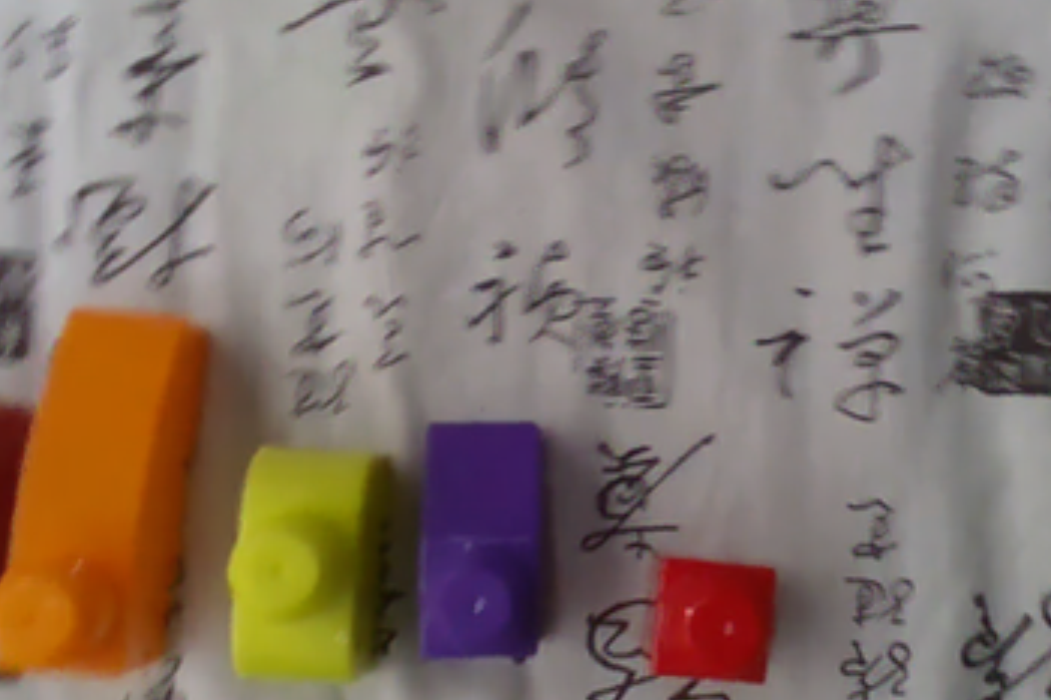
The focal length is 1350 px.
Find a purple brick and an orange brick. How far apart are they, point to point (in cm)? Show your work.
Purple brick: at (481, 527), depth ≈ 35.4 cm
Orange brick: at (82, 596), depth ≈ 33.0 cm
Difference in the image plane ≈ 9.5 cm
Depth difference = 35.4 − 33.0 = 2.4 cm
Distance = √(difference in the image plane² + depth difference²) = √(9.5² + 2.4²) = 9.8 cm
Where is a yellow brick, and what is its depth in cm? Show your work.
Location: (316, 503)
Edges: (296, 678), (317, 451)
Apparent size = √((317 − 296)² + (678 − 451)²) = 228 px
Actual size ≈ 5.9 cm
Depth = focal length × actual size / apparent size = 1350 × 5.9 / 228 = 34.9 cm
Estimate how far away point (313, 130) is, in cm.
39.2
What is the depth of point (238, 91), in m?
0.392
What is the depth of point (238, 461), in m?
0.386
